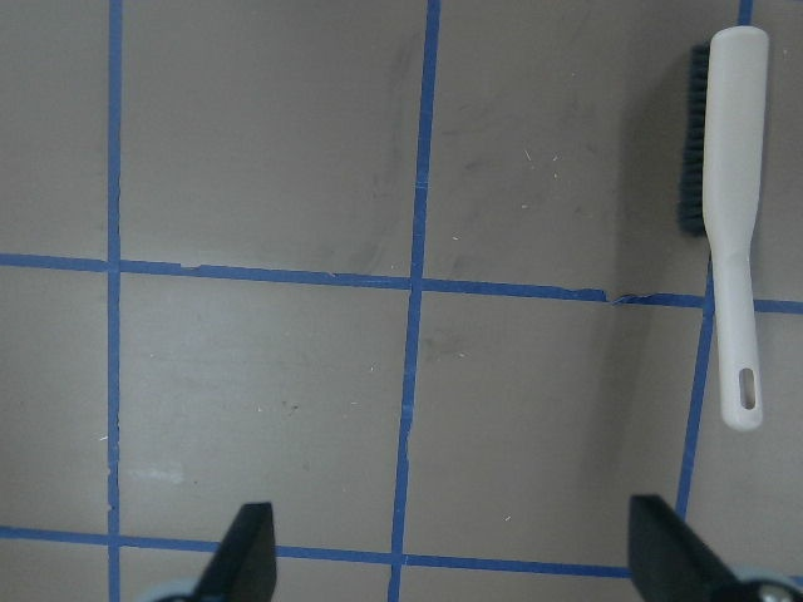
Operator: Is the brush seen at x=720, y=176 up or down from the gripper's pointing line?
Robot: In gripper coordinates, pointing straight at the brush seen at x=720, y=176 requires the gripper to move up.
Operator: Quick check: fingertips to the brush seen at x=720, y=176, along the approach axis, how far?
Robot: Ignoring sideways offset, the brush seen at x=720, y=176 is ahead of the fingertips along the approach axis by 25.7 cm.
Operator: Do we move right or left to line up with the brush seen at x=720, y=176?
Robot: In the photo, the brush seen at x=720, y=176 is found to the right of the gripper.
